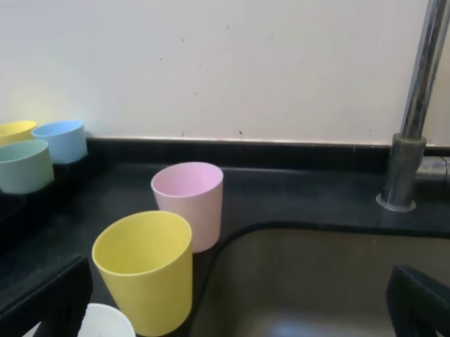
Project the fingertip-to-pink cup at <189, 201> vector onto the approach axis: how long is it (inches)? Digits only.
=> 7.1
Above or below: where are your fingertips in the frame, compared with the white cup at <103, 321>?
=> above
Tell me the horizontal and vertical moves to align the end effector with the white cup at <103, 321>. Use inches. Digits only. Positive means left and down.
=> (+3.3, +3.5)
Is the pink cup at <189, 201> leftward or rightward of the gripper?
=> left
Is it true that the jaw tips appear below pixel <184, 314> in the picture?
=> no
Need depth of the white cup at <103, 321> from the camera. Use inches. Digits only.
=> 7.1
